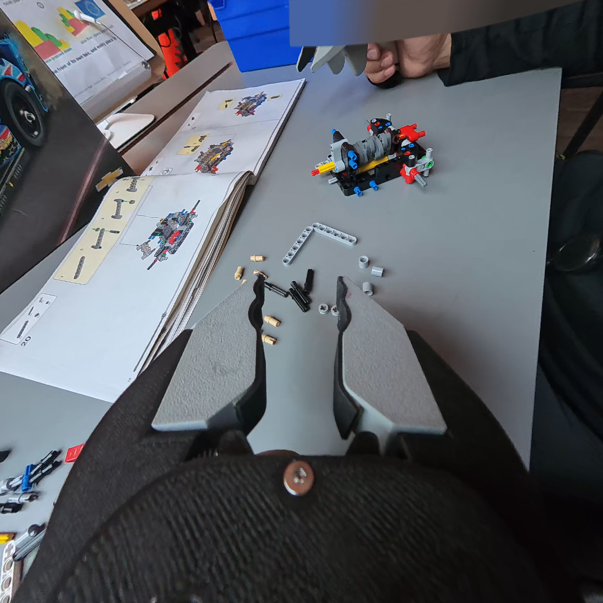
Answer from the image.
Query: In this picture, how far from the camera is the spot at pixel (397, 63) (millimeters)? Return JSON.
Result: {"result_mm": 339}
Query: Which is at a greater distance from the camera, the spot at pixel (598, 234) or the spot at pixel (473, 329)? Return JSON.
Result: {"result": "spot at pixel (598, 234)"}
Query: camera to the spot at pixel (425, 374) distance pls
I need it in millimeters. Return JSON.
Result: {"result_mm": 76}
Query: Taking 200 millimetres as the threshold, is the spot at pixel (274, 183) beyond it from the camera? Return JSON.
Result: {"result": true}
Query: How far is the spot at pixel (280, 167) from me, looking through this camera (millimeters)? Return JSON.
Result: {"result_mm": 308}
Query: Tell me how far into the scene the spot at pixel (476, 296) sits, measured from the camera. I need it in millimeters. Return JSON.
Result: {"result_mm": 174}
